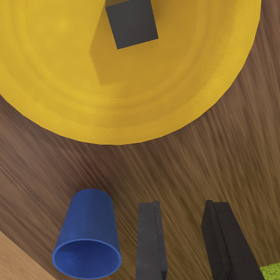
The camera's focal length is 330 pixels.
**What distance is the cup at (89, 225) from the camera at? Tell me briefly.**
Maybe 0.389 m.

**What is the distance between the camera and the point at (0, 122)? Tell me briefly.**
0.381 m, roughly.

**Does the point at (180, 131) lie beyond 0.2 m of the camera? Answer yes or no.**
Yes.

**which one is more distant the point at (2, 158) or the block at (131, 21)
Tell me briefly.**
The point at (2, 158).

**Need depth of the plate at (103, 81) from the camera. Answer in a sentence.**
That's 0.353 m.

